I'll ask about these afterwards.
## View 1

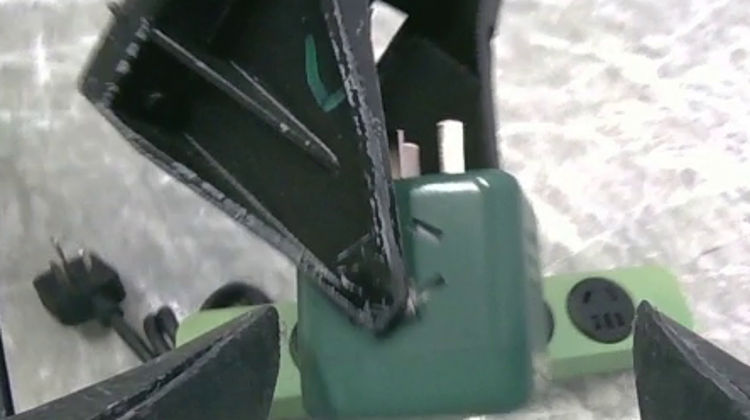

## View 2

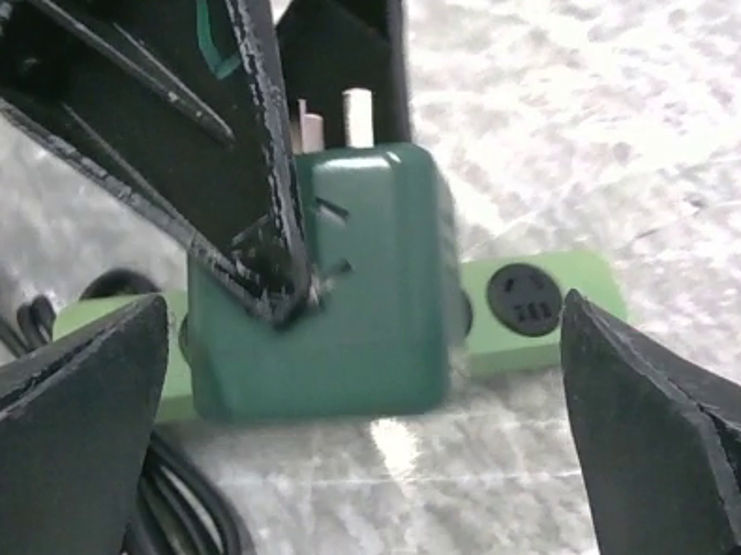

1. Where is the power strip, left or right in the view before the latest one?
right
